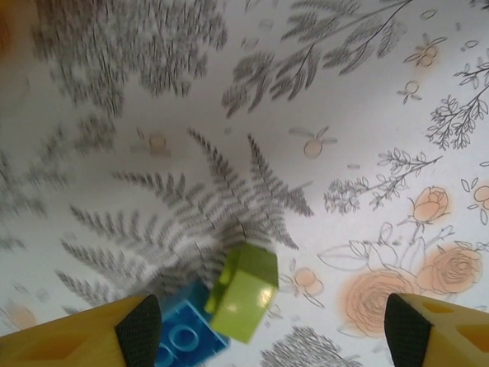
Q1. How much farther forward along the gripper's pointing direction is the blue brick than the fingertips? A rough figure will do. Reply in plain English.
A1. That'd be 4 cm.

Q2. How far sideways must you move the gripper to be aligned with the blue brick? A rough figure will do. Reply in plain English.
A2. 4 cm left or so.

